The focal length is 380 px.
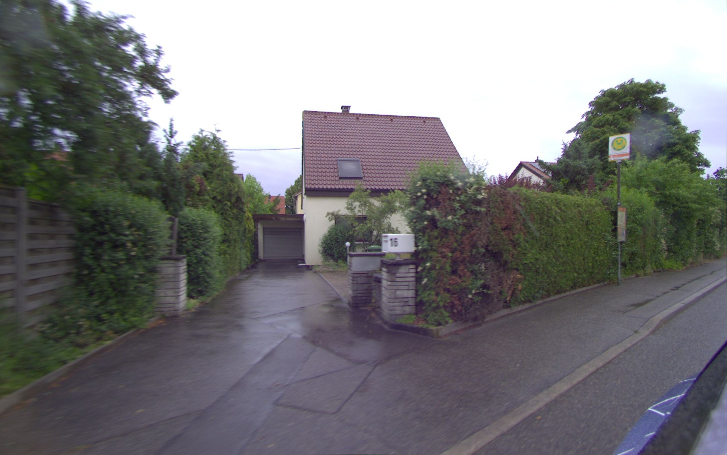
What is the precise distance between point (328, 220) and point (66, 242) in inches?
538

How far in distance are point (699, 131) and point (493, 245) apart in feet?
88.7

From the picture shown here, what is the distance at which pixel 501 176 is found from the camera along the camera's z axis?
10.3 metres

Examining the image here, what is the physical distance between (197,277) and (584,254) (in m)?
8.41

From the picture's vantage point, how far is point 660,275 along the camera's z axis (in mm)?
11191

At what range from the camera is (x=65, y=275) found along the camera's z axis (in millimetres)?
5036

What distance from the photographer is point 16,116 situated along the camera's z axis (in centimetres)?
256

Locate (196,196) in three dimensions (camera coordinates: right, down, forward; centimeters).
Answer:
(-449, -71, 1040)

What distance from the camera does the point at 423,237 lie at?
18.2ft

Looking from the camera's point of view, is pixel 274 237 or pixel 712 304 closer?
pixel 712 304

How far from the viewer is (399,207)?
5884 mm

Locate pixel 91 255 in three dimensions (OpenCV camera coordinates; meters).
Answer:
(-4.01, 0.47, 5.64)

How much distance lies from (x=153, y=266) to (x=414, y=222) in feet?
14.1

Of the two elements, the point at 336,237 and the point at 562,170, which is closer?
the point at 562,170

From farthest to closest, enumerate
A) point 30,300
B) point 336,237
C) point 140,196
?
point 336,237 > point 140,196 > point 30,300

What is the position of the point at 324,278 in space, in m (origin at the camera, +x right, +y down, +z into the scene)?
(-1.16, 1.82, 12.95)

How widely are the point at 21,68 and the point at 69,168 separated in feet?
9.42

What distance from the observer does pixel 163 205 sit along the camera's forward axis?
7269mm

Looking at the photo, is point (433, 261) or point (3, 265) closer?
point (3, 265)

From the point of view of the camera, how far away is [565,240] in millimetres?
7255

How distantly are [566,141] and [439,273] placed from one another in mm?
11491

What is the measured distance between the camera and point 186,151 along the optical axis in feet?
37.5

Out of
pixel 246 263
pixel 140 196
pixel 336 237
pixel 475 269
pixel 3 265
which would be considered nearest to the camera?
pixel 3 265
